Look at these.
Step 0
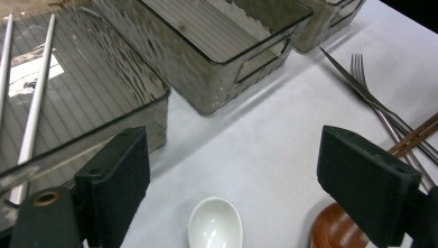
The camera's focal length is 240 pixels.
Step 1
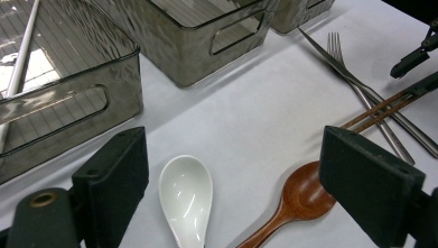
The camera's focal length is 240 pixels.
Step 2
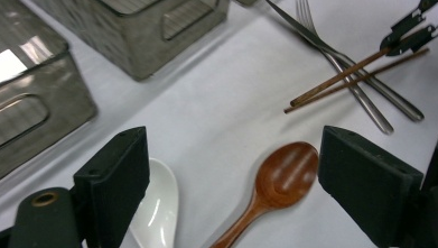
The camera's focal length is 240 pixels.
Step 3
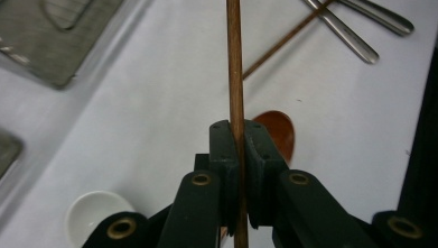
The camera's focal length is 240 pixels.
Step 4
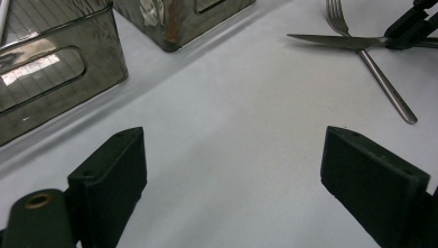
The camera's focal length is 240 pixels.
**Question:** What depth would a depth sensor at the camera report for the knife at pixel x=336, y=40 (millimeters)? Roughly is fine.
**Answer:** About 284 mm

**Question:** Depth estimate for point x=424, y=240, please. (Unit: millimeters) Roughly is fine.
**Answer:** About 61 mm

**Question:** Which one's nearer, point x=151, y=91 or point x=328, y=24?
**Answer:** Point x=151, y=91

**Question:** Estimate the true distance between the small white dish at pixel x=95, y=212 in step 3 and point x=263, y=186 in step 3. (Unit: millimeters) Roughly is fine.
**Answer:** About 127 mm

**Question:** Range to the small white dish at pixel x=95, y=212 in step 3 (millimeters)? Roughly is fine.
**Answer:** About 154 mm

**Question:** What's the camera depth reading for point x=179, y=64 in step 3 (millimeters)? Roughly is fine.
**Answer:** About 202 mm

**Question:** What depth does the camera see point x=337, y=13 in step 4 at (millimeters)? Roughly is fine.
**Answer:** About 316 mm

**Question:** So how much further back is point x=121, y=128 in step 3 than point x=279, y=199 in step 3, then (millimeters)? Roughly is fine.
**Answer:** About 115 mm

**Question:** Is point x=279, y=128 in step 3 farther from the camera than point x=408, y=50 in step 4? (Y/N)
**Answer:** N

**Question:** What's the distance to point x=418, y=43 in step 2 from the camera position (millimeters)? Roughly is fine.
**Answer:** About 228 mm

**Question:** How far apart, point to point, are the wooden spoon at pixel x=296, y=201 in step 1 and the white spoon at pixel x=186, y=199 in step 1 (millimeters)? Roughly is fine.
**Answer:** About 91 mm

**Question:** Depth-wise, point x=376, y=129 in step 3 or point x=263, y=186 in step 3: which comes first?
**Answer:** Point x=263, y=186 in step 3

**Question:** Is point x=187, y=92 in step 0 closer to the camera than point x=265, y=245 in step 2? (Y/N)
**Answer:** N

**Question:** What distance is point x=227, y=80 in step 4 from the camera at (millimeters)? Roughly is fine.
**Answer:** About 244 mm

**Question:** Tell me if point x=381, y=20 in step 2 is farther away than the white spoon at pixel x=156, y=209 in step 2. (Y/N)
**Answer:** Y

